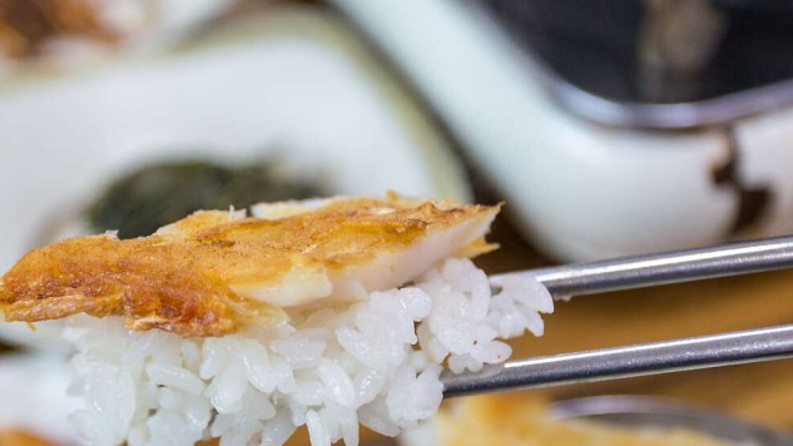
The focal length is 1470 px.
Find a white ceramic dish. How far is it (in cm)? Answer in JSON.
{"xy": [149, 119], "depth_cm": 37.2}
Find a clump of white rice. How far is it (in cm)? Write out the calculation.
Pixel: (292, 371)
Opposite edges: (74, 420), (551, 307)
Size in the image = √((551 - 74)² + (420 - 307)²) = 490 px
Real size ≈ 7.1 cm
Distance from the camera = focal length × real size / size in the image = 1470 × 7.1 / 490 = 21.3 cm
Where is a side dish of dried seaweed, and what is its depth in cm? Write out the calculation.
Pixel: (192, 193)
Opposite edges: (87, 208), (320, 181)
Size in the image = √((320 - 87)² + (208 - 181)²) = 235 px
Real size ≈ 5.6 cm
Distance from the camera = focal length × real size / size in the image = 1470 × 5.6 / 235 = 35.0 cm
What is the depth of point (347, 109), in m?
0.36
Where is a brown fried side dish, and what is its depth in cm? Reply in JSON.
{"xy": [33, 9], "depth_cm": 41.6}
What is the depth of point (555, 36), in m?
0.32
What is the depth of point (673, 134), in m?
0.30
